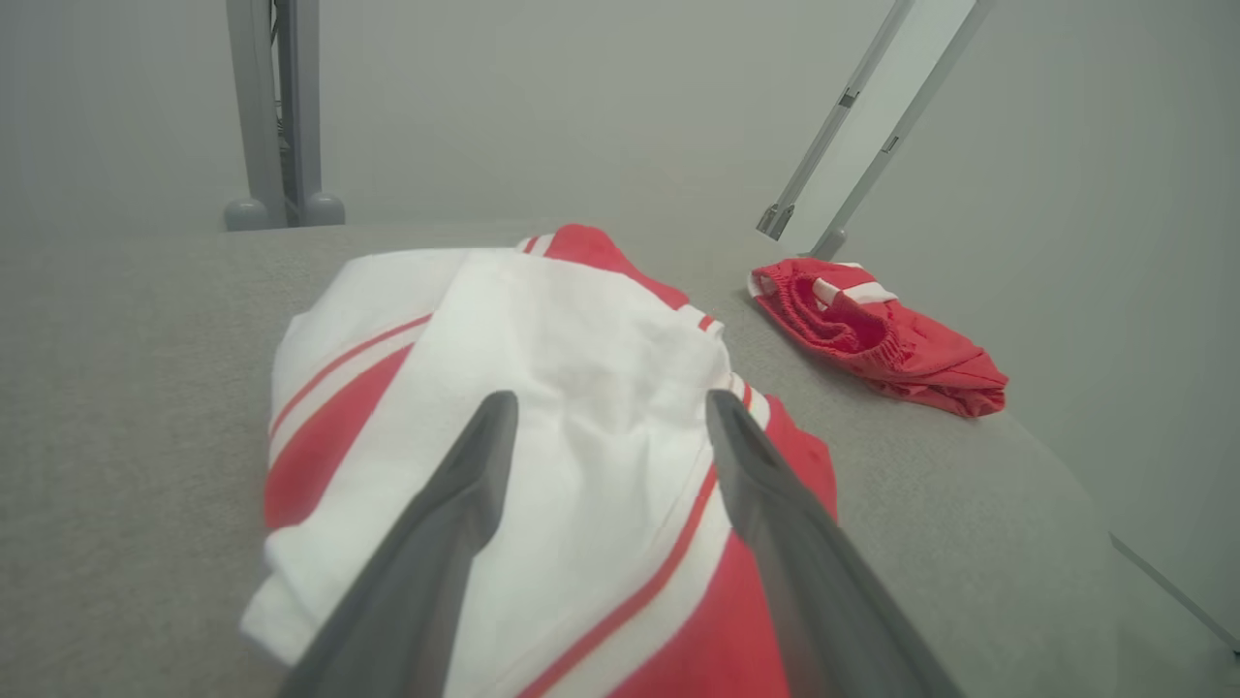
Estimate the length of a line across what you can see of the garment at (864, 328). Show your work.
Real size ≈ 20.1 cm
Opposite edges: (770, 266), (991, 413)
Size in the image = √((991 − 770)² + (413 − 266)²) = 265 px
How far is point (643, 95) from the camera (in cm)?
66.9
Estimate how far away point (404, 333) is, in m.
0.121
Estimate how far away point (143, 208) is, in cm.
40.4
